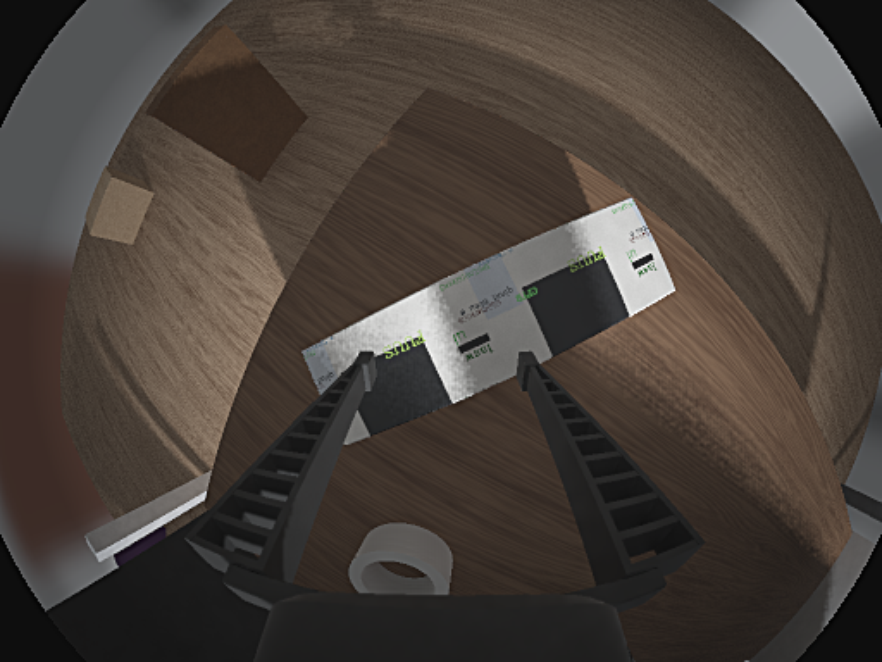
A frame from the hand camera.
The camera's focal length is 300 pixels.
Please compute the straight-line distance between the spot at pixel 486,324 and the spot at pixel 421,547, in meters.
0.224
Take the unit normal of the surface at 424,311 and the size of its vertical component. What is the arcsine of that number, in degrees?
90
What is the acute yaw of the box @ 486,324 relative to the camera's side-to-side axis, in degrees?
25
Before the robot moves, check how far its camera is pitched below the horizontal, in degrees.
84
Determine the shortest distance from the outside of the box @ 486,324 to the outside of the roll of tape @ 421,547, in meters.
0.127
